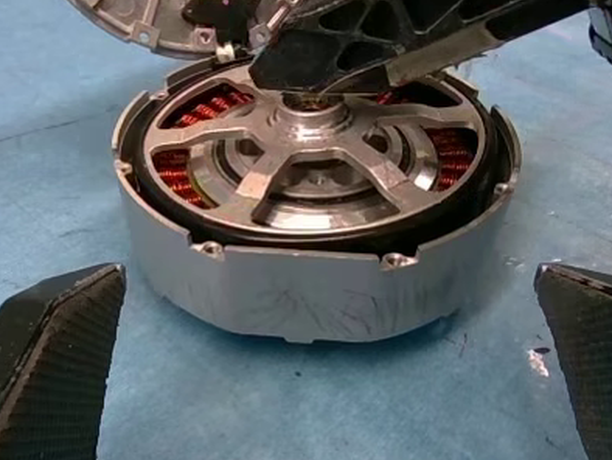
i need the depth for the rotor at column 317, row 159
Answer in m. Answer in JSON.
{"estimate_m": 0.136}

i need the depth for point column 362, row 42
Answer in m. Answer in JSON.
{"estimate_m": 0.123}

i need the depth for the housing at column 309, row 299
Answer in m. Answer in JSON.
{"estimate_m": 0.117}

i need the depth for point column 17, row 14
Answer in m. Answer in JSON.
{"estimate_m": 0.274}

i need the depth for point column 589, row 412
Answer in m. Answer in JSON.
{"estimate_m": 0.091}

